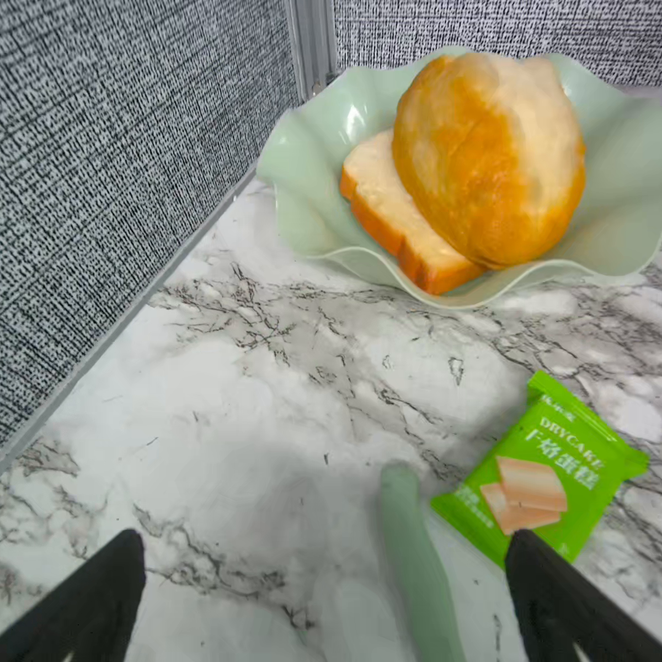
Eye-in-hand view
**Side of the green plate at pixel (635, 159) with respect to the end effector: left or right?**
Right.

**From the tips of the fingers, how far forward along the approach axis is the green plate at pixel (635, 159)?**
15.7 centimetres.

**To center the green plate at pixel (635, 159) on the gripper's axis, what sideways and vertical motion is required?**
Right 17.6 centimetres, up 7.7 centimetres.

